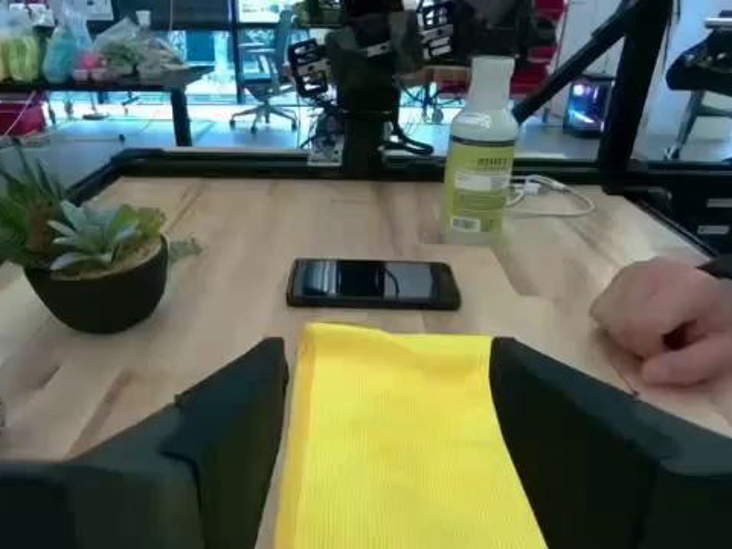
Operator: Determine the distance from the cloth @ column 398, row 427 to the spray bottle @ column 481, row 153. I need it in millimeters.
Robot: 299 millimeters.
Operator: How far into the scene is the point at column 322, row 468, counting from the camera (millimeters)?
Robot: 278 millimeters.
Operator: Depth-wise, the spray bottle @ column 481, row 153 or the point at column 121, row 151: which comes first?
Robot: The spray bottle @ column 481, row 153.
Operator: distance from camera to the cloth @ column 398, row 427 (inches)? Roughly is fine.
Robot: 12 inches.
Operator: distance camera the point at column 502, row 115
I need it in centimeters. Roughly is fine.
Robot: 48 centimeters.
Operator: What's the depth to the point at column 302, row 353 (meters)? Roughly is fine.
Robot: 0.36 meters.
